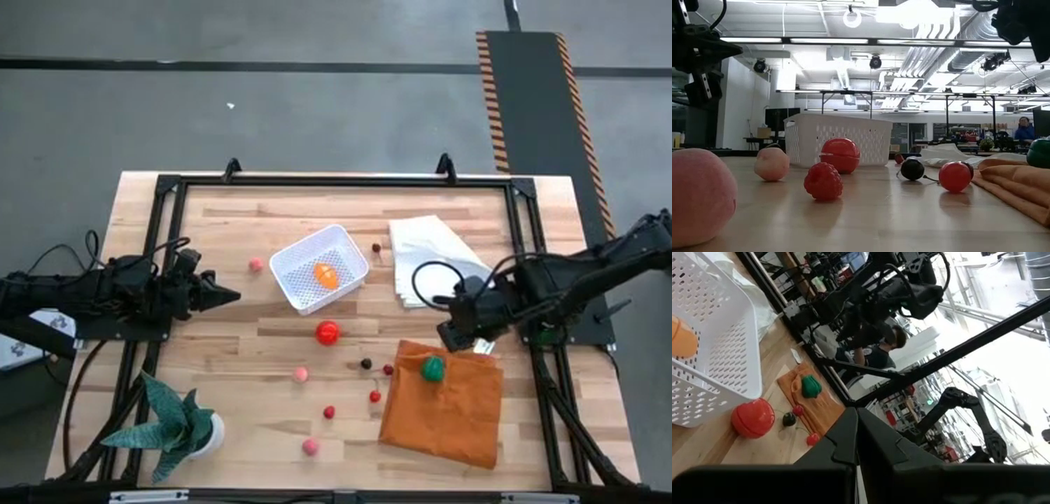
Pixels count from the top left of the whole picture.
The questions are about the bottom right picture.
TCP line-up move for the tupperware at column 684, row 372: left by 131 mm / up by 2 mm
